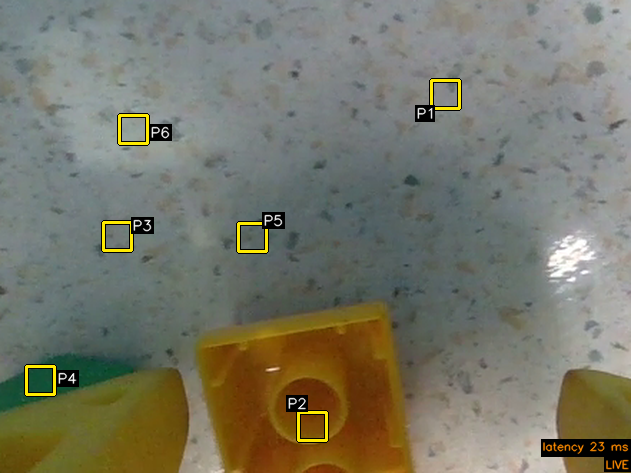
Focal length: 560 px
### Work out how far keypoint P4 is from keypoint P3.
2.9 centimeters

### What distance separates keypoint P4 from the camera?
10.8 centimeters

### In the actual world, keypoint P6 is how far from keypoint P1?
6.0 centimeters

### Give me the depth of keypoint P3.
11.2 centimeters

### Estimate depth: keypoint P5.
11.1 centimeters

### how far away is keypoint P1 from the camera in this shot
10.2 centimeters

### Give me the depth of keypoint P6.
10.8 centimeters

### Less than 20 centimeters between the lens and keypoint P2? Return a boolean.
true

